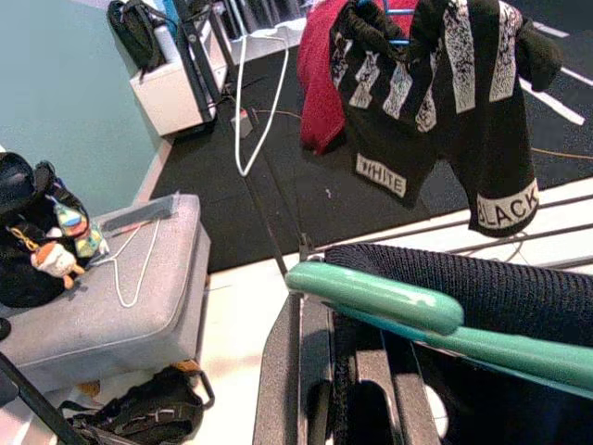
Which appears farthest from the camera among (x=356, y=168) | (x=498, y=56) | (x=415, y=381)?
(x=356, y=168)

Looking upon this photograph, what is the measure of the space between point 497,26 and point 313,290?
57.3cm

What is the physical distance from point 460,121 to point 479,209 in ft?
0.56

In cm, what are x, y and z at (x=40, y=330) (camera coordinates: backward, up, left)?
(-89.9, -26.3, 62.2)

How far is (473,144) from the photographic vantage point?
1.997ft

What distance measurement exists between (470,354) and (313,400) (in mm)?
28

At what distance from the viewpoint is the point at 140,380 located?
3.694ft

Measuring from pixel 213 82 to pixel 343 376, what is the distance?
64.4 centimetres

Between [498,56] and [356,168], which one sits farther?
[356,168]

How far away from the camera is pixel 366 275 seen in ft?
0.20

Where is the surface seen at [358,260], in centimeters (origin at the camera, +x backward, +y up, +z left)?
(-8.8, -0.9, -1.3)

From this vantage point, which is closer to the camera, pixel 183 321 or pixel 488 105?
pixel 488 105

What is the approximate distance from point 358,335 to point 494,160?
0.61 meters

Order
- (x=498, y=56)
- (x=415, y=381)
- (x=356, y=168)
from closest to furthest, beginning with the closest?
(x=415, y=381) → (x=498, y=56) → (x=356, y=168)

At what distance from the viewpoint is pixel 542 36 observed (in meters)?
0.50

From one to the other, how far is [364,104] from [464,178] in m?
0.23

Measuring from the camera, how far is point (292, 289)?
0.232ft

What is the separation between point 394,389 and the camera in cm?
6.3

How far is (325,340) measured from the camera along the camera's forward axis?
71 millimetres

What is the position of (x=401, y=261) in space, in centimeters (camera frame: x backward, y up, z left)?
(-8.7, -1.0, -2.3)

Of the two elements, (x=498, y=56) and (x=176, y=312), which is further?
(x=176, y=312)

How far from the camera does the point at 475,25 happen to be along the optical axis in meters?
0.51

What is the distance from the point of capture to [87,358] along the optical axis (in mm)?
891
